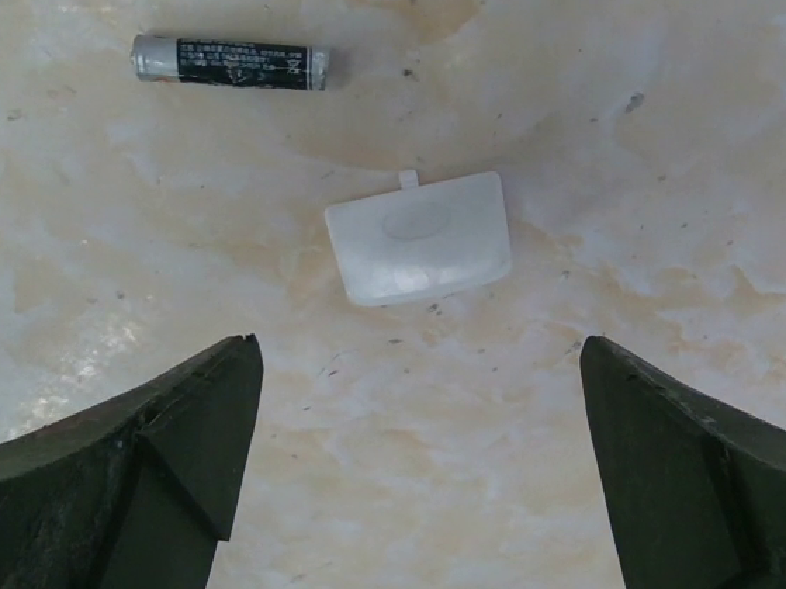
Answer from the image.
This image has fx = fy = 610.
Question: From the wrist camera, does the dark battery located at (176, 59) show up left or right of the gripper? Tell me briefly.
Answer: With the gripper as reference, the dark battery located at (176, 59) sits to the left.

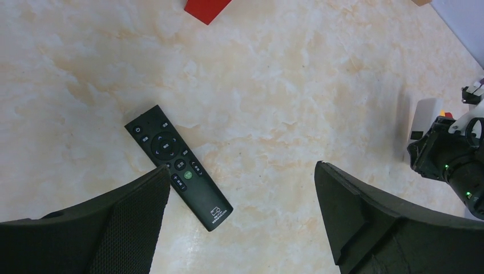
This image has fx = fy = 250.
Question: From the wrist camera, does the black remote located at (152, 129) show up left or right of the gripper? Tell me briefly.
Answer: With the gripper as reference, the black remote located at (152, 129) sits to the left.

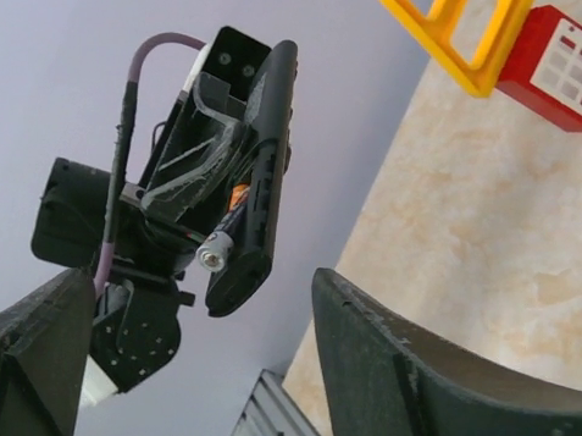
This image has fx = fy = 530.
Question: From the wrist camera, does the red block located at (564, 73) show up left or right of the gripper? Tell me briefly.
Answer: With the gripper as reference, the red block located at (564, 73) sits to the right.

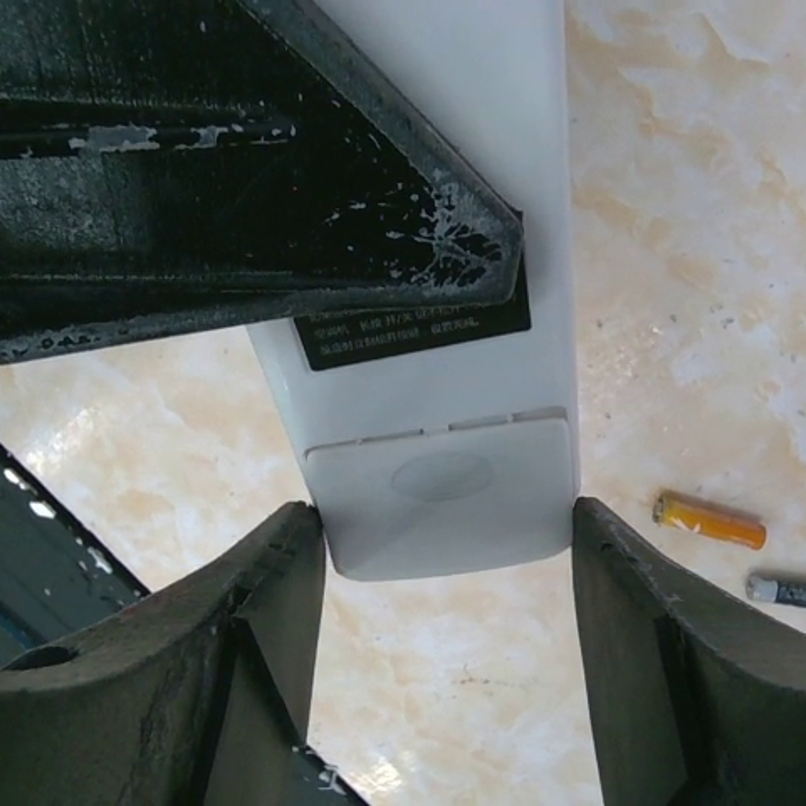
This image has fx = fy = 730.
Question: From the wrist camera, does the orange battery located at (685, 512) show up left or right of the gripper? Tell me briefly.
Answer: With the gripper as reference, the orange battery located at (685, 512) sits to the right.

